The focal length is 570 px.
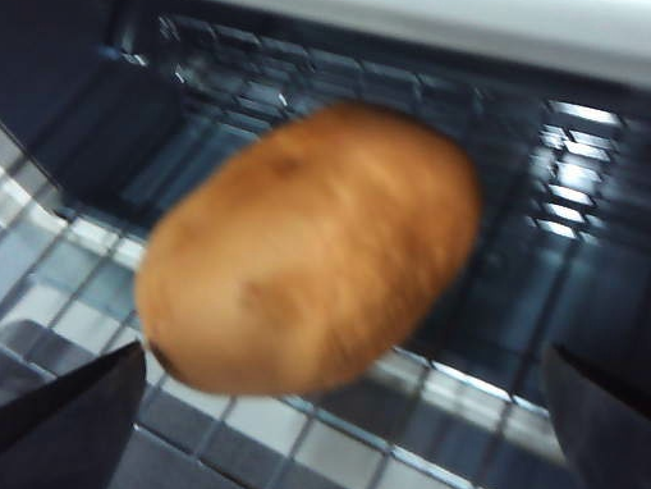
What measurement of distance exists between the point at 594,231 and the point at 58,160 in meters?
0.24

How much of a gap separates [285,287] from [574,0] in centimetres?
8.8

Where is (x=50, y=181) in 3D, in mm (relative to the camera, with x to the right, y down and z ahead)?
(-129, -30, 279)

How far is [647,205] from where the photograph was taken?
0.814ft

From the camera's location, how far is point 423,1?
9.0 cm

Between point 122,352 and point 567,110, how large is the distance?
240mm

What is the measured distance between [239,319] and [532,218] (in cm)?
16.5

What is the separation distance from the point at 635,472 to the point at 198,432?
184mm

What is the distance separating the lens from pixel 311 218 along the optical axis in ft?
0.48

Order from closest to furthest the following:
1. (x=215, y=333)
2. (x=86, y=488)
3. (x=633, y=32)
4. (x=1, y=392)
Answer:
(x=633, y=32) < (x=86, y=488) < (x=215, y=333) < (x=1, y=392)

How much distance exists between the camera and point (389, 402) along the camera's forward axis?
0.753ft

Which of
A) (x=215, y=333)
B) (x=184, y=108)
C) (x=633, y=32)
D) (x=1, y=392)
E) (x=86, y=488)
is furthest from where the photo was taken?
(x=184, y=108)

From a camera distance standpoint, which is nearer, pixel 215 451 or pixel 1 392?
pixel 215 451

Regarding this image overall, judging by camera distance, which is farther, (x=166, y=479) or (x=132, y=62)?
(x=132, y=62)

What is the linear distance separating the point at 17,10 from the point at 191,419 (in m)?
0.18

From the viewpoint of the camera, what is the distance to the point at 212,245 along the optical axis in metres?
0.15

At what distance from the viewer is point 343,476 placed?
0.22 meters

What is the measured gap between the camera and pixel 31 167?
10.63 inches

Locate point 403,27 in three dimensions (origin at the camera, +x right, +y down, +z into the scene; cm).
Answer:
(1.4, -3.8, 10.0)

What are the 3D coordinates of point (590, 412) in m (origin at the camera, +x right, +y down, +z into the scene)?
(0.052, 0.033, 0.110)

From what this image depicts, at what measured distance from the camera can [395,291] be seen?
14.9cm

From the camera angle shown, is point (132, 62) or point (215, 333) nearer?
point (215, 333)

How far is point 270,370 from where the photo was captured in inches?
5.56
